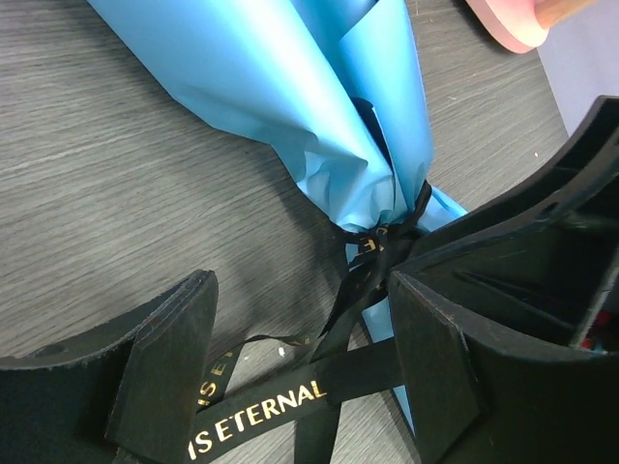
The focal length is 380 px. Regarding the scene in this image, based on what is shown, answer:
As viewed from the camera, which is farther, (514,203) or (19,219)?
(514,203)

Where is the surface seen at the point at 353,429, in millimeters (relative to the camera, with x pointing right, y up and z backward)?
(27, -123, -238)

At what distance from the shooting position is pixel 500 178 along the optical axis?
0.391 m

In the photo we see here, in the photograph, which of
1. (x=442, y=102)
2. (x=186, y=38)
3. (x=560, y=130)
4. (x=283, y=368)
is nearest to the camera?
(x=186, y=38)

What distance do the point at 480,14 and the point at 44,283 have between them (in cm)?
44.5

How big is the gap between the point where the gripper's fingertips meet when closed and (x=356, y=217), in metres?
0.066

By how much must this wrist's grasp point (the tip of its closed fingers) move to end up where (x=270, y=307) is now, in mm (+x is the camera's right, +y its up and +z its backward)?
(-20, -25, -71)

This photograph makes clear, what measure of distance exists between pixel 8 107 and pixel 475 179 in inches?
13.89

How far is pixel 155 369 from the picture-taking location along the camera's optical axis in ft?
0.290

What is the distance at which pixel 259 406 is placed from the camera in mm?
198

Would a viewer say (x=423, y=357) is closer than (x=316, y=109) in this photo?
Yes

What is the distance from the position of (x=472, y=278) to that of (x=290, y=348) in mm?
112

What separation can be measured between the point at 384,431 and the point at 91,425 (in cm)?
22.9

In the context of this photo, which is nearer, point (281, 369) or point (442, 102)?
point (281, 369)

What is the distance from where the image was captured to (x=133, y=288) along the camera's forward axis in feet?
0.596

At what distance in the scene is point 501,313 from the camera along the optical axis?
0.159m

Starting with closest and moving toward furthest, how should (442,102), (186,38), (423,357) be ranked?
(423,357) → (186,38) → (442,102)

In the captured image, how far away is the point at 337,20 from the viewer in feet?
0.577

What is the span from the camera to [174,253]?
7.68 inches

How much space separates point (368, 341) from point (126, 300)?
0.500 feet

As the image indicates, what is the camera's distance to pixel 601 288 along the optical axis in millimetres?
133

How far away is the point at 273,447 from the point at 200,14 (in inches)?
8.29

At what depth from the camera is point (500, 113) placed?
0.414 meters

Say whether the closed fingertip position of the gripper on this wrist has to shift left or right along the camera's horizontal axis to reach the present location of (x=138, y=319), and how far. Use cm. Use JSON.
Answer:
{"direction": "left", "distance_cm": 3.9}

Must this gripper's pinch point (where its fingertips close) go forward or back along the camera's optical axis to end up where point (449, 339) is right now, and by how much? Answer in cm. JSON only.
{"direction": "back", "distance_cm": 6.2}

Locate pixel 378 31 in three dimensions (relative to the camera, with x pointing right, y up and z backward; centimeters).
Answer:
(3.2, 9.5, -17.6)

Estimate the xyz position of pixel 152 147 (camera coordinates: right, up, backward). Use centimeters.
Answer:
(-8.3, 4.5, -19.7)
